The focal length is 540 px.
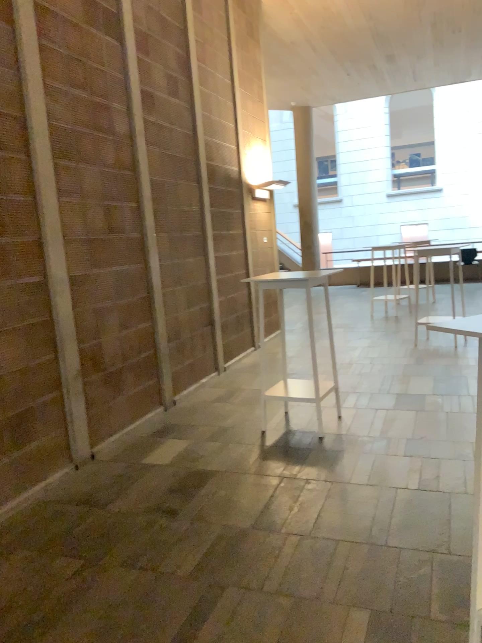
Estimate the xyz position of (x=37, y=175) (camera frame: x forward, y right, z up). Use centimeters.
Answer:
(336, -128, 90)

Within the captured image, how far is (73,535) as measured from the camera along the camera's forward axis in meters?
2.81

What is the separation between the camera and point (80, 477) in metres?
3.48

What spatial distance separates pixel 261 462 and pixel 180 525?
849mm

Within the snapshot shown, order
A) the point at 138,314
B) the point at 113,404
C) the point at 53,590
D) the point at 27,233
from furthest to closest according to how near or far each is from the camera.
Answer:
the point at 138,314 > the point at 113,404 > the point at 27,233 > the point at 53,590

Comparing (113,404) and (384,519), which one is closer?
(384,519)

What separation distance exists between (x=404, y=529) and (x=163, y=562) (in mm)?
1171

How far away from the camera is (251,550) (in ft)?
8.36

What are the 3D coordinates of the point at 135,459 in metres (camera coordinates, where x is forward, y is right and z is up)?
(3.74, -0.74, -0.98)

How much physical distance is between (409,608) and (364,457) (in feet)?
4.71

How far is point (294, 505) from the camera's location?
294 cm

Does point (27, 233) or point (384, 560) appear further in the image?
point (27, 233)

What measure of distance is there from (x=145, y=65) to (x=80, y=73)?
1.14 m

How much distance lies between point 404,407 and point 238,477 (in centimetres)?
172

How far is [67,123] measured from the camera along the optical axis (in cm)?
369

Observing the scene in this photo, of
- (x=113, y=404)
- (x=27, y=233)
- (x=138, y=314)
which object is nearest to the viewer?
(x=27, y=233)

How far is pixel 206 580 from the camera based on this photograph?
7.72 feet

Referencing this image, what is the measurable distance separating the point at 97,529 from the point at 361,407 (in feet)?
7.82

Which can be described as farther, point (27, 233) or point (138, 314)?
point (138, 314)

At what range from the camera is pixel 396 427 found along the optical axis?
13.0ft

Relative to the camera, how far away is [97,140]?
13.2 ft

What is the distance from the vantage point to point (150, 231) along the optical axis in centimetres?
470

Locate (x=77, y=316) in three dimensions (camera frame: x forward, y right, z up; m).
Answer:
(3.74, -1.15, 0.02)
